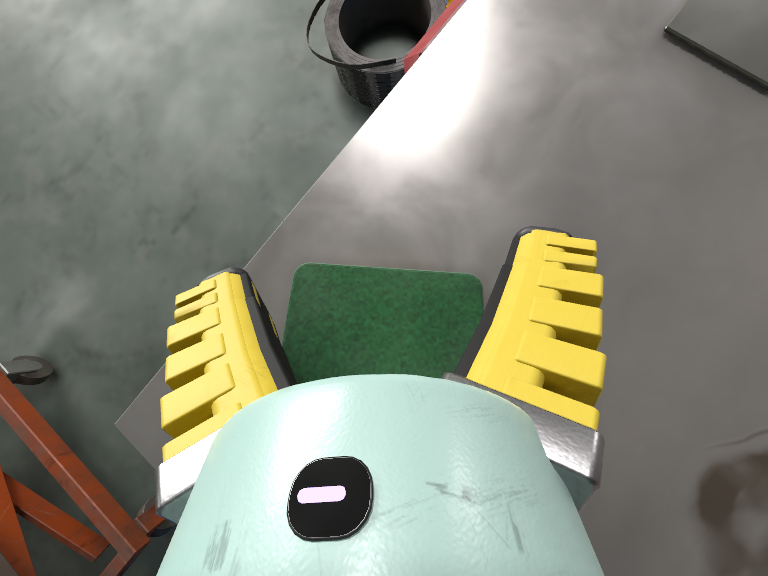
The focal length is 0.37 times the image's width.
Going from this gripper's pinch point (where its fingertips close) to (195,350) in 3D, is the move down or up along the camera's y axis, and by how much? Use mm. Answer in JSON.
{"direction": "down", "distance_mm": 17}

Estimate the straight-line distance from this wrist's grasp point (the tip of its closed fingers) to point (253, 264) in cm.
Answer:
11.4

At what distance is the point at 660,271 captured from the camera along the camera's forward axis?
0.170m

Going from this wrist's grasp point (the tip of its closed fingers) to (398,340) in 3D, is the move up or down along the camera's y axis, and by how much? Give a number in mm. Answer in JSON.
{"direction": "down", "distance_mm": 24}

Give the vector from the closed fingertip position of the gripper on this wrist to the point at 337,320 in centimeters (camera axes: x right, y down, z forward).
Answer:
(-2.1, 1.6, 2.6)

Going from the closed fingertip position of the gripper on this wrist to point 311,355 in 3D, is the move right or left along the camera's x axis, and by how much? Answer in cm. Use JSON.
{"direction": "left", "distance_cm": 3.2}

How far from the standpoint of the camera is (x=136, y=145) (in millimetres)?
1188

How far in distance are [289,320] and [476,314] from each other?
0.088 meters

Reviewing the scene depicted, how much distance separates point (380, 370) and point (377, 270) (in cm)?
4.8

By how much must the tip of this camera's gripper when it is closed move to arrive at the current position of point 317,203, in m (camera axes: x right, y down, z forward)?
(-0.041, -0.054, 0.077)

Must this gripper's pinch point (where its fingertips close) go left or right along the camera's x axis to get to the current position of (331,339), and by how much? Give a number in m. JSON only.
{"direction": "left", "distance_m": 0.023}

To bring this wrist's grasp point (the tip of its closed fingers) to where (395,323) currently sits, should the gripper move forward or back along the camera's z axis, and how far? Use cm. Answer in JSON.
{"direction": "forward", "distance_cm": 2.5}

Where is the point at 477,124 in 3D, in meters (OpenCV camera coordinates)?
(0.058, -0.101, 0.190)

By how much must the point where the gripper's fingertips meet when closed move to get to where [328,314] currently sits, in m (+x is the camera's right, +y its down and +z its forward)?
(-0.025, 0.013, 0.027)

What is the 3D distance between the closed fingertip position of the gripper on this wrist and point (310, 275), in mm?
49

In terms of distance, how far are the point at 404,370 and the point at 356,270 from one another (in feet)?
0.175

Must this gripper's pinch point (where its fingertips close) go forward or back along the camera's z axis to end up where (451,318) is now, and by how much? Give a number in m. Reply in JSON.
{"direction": "forward", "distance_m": 0.026}

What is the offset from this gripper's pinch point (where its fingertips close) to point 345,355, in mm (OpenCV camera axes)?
(-16, 31, 20)

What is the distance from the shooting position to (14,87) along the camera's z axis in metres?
1.278

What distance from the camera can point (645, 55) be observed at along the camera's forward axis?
18.4cm
